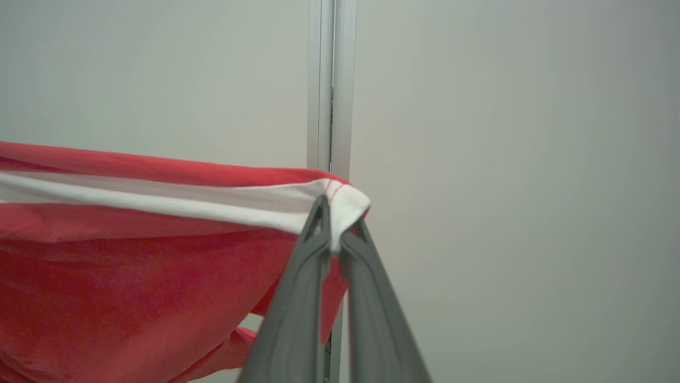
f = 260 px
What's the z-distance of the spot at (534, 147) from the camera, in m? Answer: From the viewpoint of this photo, the spot at (534, 147) is 0.370 metres away.
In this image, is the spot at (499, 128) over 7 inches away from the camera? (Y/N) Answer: Y
